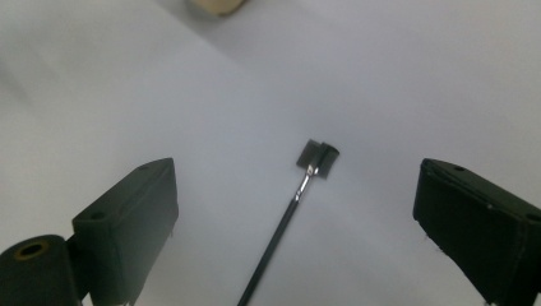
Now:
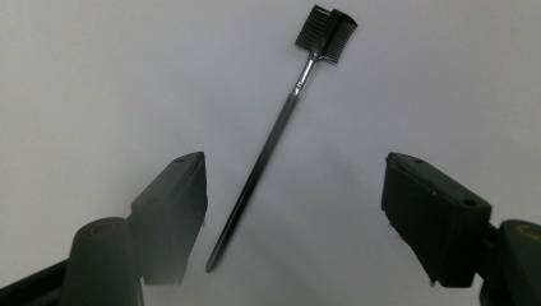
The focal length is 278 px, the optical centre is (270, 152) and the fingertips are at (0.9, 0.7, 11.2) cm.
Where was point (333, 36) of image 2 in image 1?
[323, 160]
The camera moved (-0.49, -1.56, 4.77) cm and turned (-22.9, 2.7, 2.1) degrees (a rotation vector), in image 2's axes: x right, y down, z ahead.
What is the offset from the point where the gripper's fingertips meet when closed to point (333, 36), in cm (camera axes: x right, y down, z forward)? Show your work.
In image 1: (323, 160)
Lens distortion: small
Corrected for the turn = (323, 160) rotated by (22.9, -2.7, -2.1) degrees = (311, 42)
Disparity in x = 311 - 333 = -22 px
Pixels from centre = 311 - 270 = 41 px
Depth = (focal length × move right - pixels from centre × move ahead) / disparity = (278 × (-0.49) - 41 × 4.77) / (-22) = (-136.22 - 195.57) / (-22) = -331.79 / (-22) = 15.1 cm
Right of the camera = (x - centre x) × depth / focal length = (333 - 270) × 15.1 / 278 = 3.4 cm
Down from the camera = (y - centre y) × depth / focal length = (36 - 152) × 15.1 / 278 = -6.3 cm
From the fingertips = (right, down, depth) - fingertips = (3.4, -6.3, 15.1) - (0.9, 0.7, 11.2) = (2.5, -7.0, 3.9) cm
Between the fingers? no
